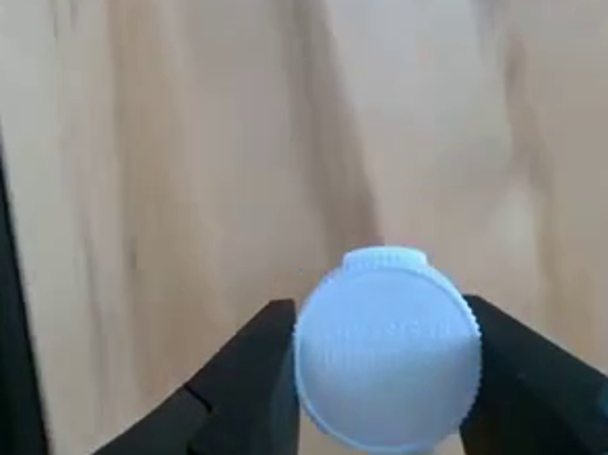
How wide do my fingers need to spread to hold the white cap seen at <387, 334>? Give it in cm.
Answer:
Looks like 2.4cm.
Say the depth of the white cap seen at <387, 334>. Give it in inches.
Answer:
It's roughly 3.5in from the lens.
